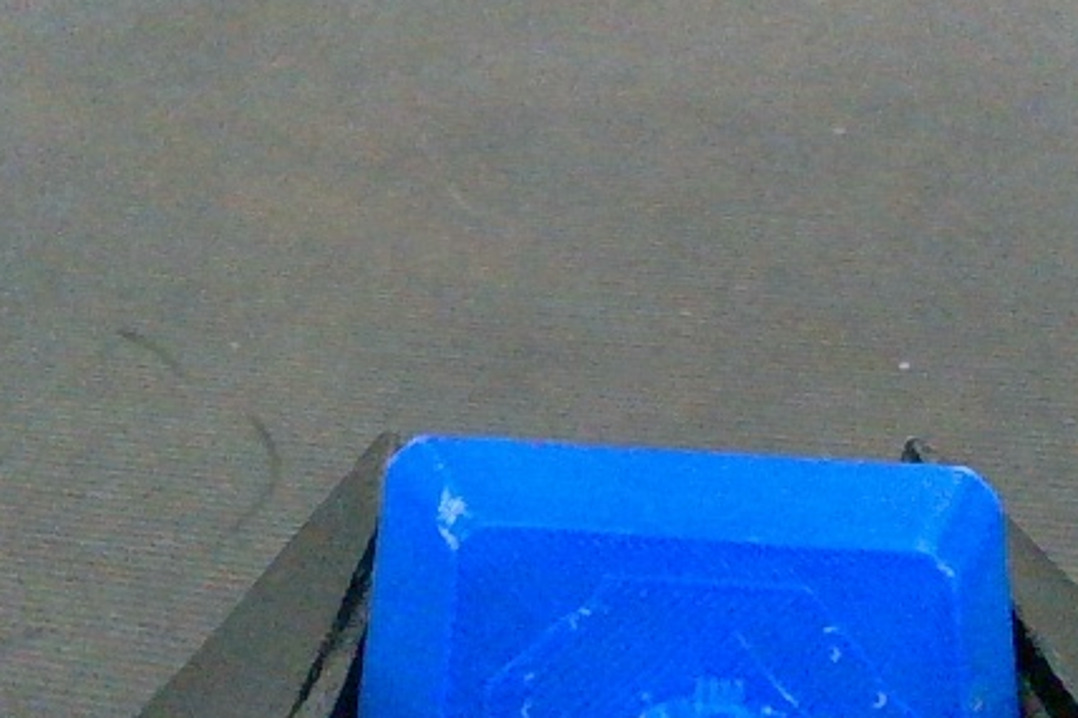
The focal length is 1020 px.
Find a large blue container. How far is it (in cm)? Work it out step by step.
Location: (603, 615)
Edge pixels: (371, 614), (1008, 614)
Apparent size = 1008 - 371 = 637 px
Physical size ≈ 4.5 cm
Depth = focal length * physical size / apparent size = 1020 * 4.5 / 637 = 7.2 cm
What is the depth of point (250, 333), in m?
0.345
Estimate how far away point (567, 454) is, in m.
0.075
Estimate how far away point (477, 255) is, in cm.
35.8
